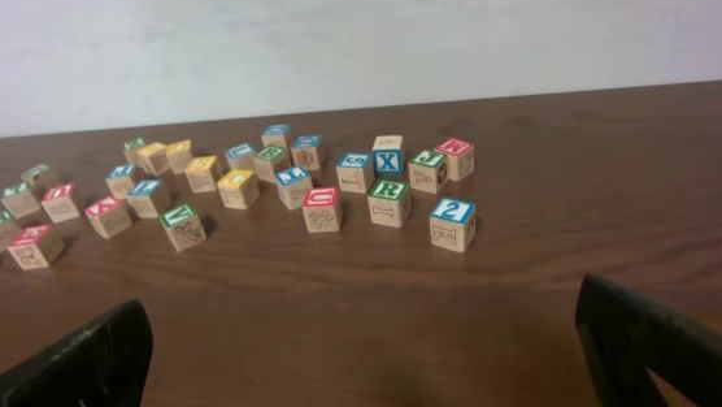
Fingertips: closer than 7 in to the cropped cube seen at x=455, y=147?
No
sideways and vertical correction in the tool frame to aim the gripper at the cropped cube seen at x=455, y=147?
Right 4.1 in / down 3.4 in
